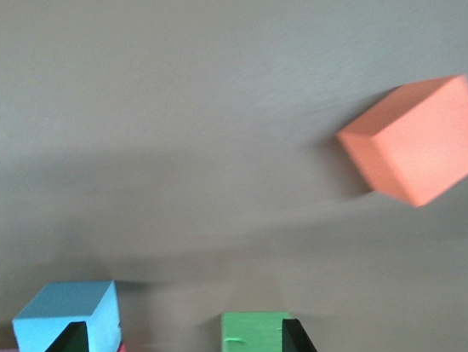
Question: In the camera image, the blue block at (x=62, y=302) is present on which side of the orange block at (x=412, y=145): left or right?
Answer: left

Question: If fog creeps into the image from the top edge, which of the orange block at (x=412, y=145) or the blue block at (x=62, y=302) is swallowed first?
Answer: the orange block

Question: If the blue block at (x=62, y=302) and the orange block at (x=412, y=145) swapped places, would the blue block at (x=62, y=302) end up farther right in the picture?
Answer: yes

